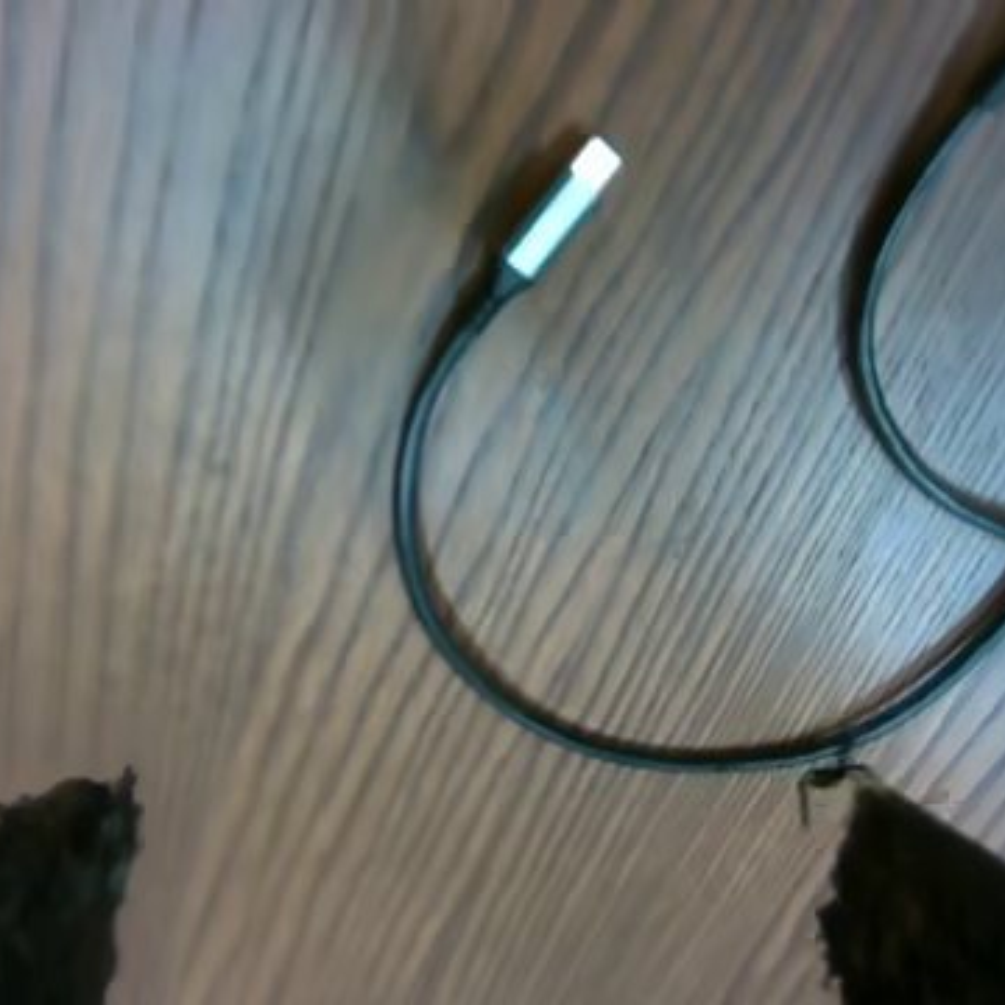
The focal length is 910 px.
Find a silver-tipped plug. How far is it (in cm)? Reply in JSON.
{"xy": [568, 205], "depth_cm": 17.2}
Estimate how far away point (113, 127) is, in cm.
16.5
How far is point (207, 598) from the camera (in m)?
0.211
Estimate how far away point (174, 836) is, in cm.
24.3
